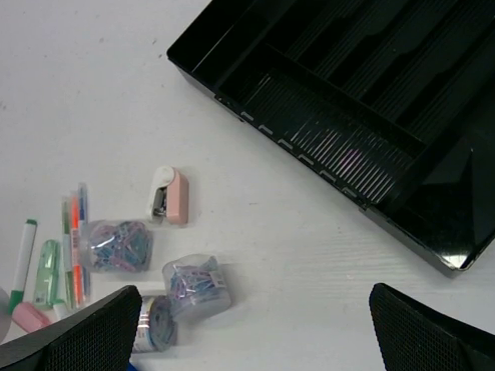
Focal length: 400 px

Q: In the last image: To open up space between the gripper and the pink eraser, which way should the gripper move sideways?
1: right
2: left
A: 1
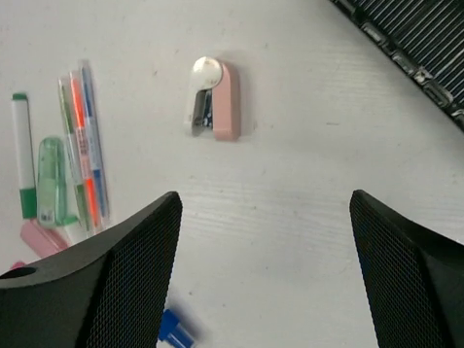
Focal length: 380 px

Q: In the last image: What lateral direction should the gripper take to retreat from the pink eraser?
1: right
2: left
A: 1
